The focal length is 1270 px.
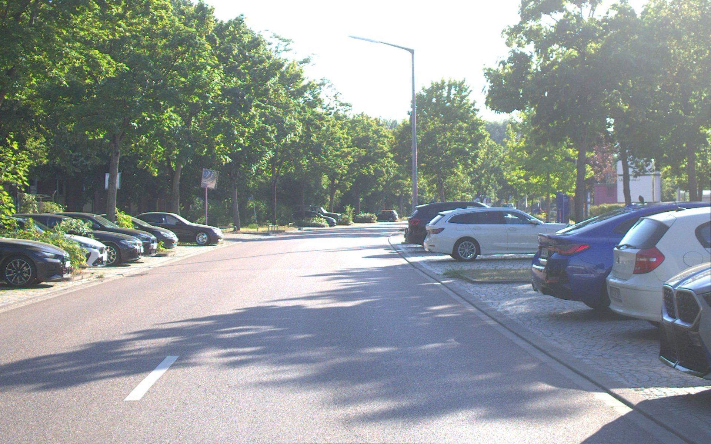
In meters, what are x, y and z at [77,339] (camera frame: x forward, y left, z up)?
(15.33, 3.33, -1.46)

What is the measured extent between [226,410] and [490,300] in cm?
1136

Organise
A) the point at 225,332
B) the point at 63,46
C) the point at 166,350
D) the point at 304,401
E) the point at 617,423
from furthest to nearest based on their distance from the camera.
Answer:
1. the point at 63,46
2. the point at 225,332
3. the point at 166,350
4. the point at 304,401
5. the point at 617,423

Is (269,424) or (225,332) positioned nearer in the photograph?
(269,424)

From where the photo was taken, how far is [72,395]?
10.4 m

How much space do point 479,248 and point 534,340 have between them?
19.8 metres

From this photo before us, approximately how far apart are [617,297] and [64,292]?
14.7 metres

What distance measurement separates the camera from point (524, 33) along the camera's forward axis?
25725 mm

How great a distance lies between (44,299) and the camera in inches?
915

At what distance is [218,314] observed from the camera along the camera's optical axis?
18.2m

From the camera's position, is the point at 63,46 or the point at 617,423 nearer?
the point at 617,423

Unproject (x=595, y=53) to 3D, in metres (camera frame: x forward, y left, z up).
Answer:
(25.58, -4.88, 3.28)

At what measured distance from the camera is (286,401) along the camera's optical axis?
9970 millimetres

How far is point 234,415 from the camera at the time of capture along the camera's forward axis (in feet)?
30.6

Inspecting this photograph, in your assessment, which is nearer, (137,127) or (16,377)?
(16,377)

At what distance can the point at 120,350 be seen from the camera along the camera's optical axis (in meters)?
13.8

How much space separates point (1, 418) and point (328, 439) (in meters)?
2.64

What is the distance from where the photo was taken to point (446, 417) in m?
9.22

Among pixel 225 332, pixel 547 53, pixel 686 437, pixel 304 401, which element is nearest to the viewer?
pixel 686 437

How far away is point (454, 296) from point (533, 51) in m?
7.33

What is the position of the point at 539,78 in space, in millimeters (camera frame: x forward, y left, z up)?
(25308, -3722, 2747)

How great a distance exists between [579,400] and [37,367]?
17.9 feet

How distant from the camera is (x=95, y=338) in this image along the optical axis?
15.3m
